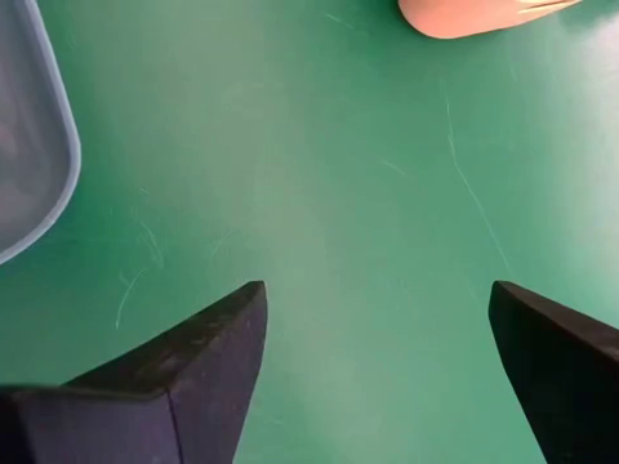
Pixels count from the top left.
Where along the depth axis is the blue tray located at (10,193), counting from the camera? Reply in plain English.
In camera coordinates, the blue tray located at (10,193) has a depth of 199 millimeters.
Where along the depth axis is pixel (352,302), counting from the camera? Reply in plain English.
In camera coordinates, pixel (352,302) has a depth of 256 millimeters.
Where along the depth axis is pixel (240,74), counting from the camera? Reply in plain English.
In camera coordinates, pixel (240,74) has a depth of 234 millimeters.
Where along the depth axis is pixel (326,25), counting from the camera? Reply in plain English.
In camera coordinates, pixel (326,25) has a depth of 250 millimeters.
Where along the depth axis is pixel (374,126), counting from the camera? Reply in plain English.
In camera coordinates, pixel (374,126) has a depth of 260 millimeters.
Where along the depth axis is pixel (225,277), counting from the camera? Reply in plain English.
In camera coordinates, pixel (225,277) has a depth of 232 millimeters.
